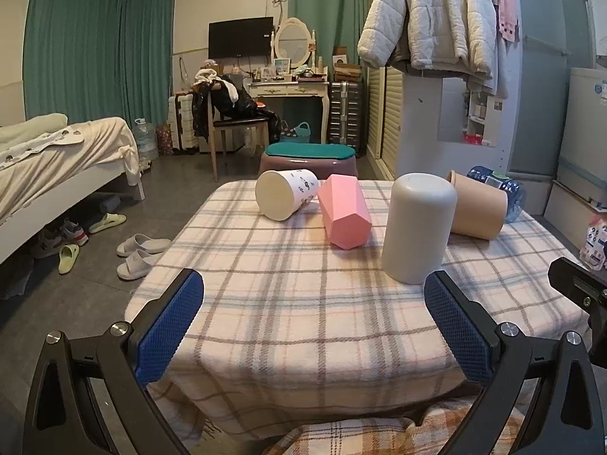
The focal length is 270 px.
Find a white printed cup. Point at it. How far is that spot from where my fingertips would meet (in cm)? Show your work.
Where the fingertips would meet: pixel (312, 265), depth ≈ 13.1 cm
White printed cup: pixel (284, 193), depth ≈ 36.6 cm
Ahead = object depth - fingertip depth = 36.6 - 13.1 = 23.5 cm
Right of the fingertips ≈ -3.8 cm
Down from the fingertips ≈ -3.7 cm
Total distance = sqrt(ahead^2 + right^2 + down^2) = sqrt(23.5^2 + (-3.8)^2 + (-3.7)^2) = 24.1 cm
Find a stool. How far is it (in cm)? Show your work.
Position in the image: (308, 158)
Edge pixels: (260, 158), (356, 163)
Apparent size = sqrt((356 - 260)^2 + (163 - 158)^2) = 96 px
Physical size ≈ 31.7 cm
Depth = focal length * physical size / apparent size = 270 * 31.7 / 96 = 89.2 cm
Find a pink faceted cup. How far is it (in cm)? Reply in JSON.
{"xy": [344, 215], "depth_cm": 30.3}
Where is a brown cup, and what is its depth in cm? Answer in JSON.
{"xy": [476, 210], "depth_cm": 30.0}
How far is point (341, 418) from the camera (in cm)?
19.7
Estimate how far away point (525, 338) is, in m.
0.05
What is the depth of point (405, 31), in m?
0.94
